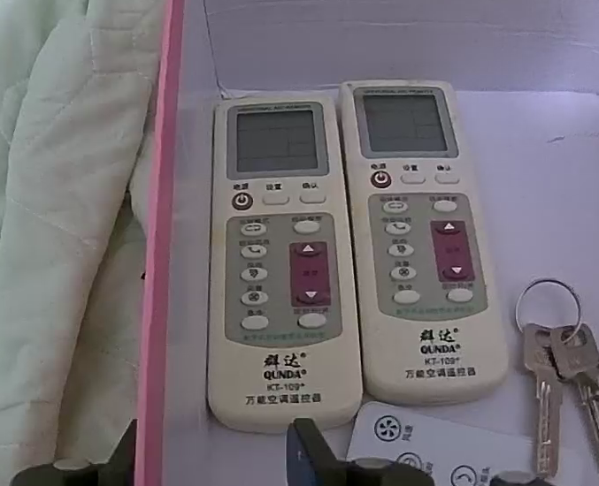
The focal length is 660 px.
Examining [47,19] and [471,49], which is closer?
[471,49]

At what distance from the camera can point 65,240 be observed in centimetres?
24.0

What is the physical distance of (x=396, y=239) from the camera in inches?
9.37

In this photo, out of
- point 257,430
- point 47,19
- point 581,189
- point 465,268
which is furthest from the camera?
point 47,19

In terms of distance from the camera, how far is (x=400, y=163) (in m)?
0.256

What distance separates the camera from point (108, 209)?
0.840ft

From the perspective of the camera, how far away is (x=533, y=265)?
249 mm

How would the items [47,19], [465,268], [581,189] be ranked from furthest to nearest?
[47,19], [581,189], [465,268]

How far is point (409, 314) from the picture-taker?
0.731 feet

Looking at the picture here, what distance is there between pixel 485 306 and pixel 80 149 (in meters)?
0.174

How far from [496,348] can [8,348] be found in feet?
0.564

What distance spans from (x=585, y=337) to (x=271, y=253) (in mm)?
123

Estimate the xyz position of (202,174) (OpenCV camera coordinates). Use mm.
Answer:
(-33, -23, 220)

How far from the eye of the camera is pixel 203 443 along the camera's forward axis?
190mm

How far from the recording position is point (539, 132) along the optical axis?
285 mm

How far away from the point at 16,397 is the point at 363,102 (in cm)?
18.0

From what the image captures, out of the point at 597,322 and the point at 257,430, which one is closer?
the point at 257,430

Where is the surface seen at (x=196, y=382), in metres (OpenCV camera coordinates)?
(-0.029, 0.040, 0.184)

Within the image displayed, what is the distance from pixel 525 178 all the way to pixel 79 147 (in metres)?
0.191

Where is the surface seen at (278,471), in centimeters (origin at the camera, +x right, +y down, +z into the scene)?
(-0.6, 7.5, 20.8)

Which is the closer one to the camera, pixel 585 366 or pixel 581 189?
pixel 585 366

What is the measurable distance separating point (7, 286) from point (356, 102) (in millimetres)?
159

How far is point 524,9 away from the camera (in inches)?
10.13
